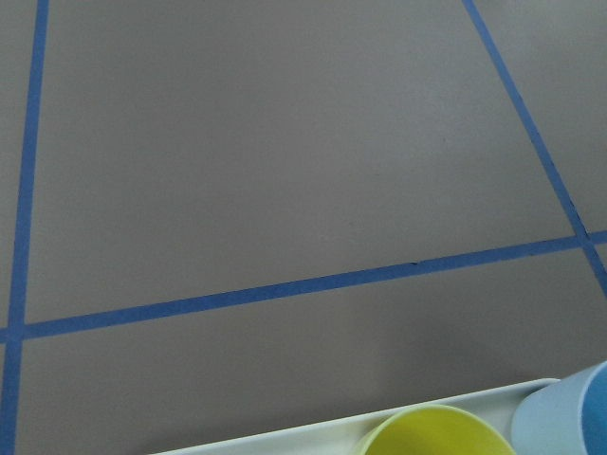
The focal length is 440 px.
Input: Report the depth value at the point at x=46, y=323. I need it in centimetres.
Output: Around 27.9 cm.
Input: Please report the distance between the lens and the point at x=579, y=47. I need it in centimetres.
Output: Around 41.7 cm.
Input: Range to the point at x=404, y=211? I need it in centimetres.
Output: Around 33.0 cm.
Input: What's the camera's distance to the point at x=487, y=238? I need it in centimetres.
Output: Around 32.5 cm.
Input: Depth estimate for the point at x=33, y=166, please. I need it in centimetres.
Output: Around 32.5 cm.
Input: Using depth, how far is the point at x=404, y=211 from the point at x=579, y=47? I need it in centimetres.
Output: Around 26.1 cm.
Input: Please give distance of the point at x=84, y=303 from the point at x=487, y=238. I need it in centimetres.
Output: Around 28.4 cm.
